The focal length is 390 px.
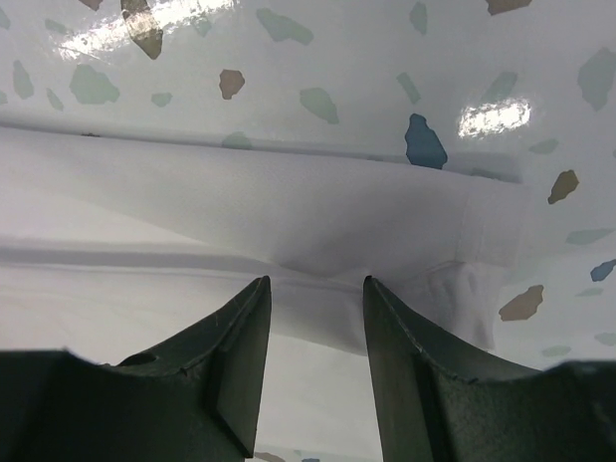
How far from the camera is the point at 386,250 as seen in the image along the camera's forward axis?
0.519 ft

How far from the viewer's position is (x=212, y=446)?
7.1 cm

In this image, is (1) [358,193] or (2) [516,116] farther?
(1) [358,193]

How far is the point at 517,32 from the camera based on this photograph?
0.362ft

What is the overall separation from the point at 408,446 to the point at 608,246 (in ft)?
0.381

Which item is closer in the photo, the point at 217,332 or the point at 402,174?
the point at 217,332

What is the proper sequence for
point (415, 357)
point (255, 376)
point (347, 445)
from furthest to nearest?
point (347, 445), point (255, 376), point (415, 357)

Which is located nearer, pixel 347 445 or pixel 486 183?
pixel 486 183

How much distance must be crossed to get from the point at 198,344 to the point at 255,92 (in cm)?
9.0

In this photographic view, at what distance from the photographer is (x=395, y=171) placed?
0.460 ft

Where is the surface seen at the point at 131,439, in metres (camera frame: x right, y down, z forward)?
(-0.021, 0.025, 0.047)

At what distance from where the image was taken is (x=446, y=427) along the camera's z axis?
57 mm

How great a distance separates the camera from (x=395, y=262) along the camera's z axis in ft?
0.526

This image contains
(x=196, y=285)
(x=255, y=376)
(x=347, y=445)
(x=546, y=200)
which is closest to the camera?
(x=255, y=376)

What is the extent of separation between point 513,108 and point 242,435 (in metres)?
0.122

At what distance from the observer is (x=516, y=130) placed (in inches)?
4.90

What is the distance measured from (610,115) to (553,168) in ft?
0.070

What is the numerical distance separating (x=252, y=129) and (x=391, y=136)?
0.050 metres

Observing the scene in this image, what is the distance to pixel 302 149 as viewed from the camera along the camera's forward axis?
0.144 m

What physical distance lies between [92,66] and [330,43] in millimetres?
88

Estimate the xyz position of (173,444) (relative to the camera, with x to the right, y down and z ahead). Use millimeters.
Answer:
(-20, 32, 58)

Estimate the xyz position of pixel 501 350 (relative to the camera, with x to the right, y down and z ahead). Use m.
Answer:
(0.089, 0.055, 0.175)

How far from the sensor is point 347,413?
0.739 ft
